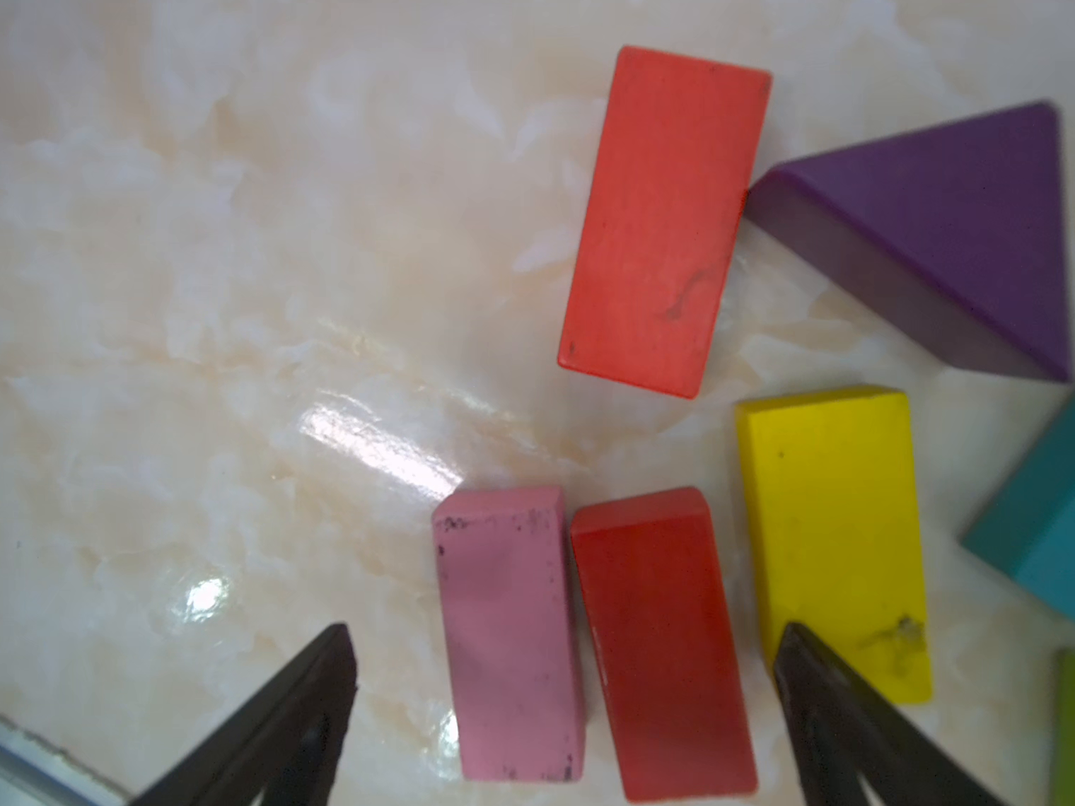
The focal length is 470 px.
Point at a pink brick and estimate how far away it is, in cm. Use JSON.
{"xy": [497, 529], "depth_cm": 10.5}
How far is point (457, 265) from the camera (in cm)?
11.5
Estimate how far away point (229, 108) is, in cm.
11.7
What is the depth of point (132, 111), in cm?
12.0
